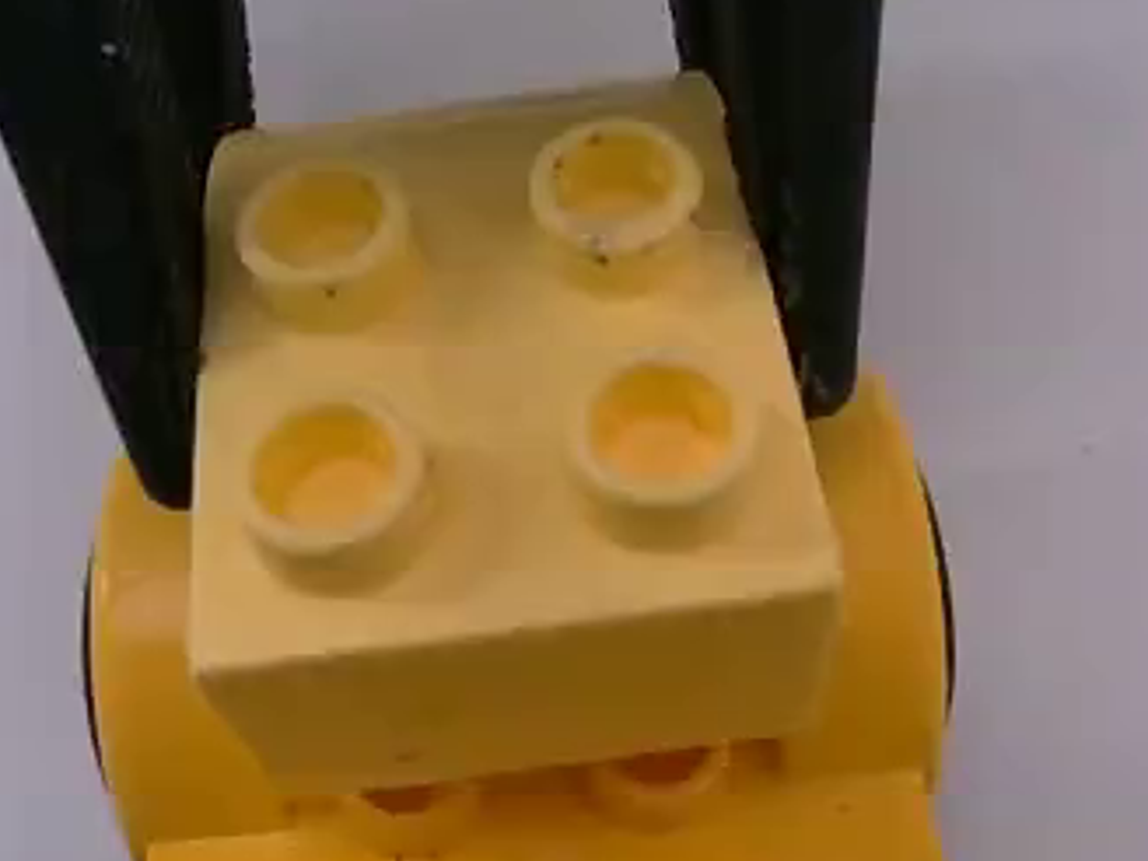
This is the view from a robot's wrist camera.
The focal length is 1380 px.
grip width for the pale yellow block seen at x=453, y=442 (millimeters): 32
